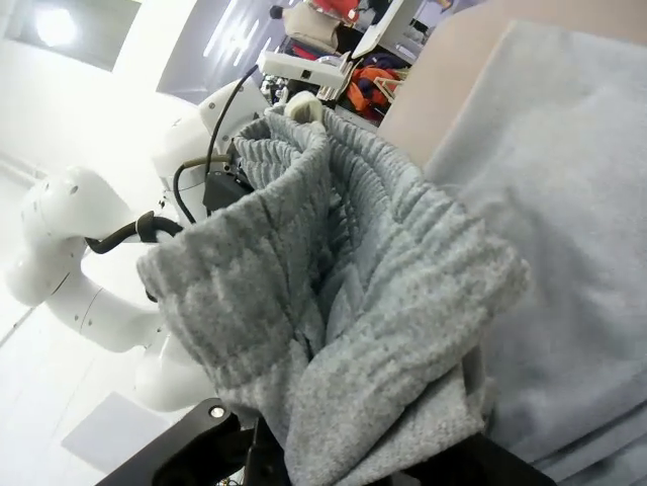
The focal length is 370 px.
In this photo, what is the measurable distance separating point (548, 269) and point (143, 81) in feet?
13.878

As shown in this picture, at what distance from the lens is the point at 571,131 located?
0.206 meters

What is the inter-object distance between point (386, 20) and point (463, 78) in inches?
47.33

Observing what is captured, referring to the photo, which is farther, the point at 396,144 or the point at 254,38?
the point at 254,38

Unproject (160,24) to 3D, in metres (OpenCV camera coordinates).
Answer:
(-1.768, -2.462, 3.136)

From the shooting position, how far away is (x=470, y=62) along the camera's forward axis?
40.7cm

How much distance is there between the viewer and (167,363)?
60.8 cm

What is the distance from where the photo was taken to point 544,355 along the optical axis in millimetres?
169

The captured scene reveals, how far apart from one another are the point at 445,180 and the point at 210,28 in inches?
191.47

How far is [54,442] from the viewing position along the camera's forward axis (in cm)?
202.2

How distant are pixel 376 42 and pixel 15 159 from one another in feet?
14.633

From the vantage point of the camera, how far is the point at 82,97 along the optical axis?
3.210m

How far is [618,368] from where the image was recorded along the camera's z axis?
0.122 m

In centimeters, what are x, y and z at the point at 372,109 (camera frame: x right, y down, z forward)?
(45.6, -134.2, 324.6)

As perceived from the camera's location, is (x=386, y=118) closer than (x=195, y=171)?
No

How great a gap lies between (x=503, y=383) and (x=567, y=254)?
8.4 centimetres

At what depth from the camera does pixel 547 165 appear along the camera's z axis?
0.221 meters

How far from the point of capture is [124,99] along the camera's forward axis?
3.356 m

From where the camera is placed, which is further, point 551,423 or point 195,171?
point 195,171

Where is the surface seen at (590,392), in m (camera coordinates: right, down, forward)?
(0.126, 0.066, 0.131)

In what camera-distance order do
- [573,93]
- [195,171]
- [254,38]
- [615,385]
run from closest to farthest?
[615,385], [573,93], [195,171], [254,38]

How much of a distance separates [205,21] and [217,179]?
461.5cm

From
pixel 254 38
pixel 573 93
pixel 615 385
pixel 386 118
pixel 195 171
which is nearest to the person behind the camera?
pixel 615 385
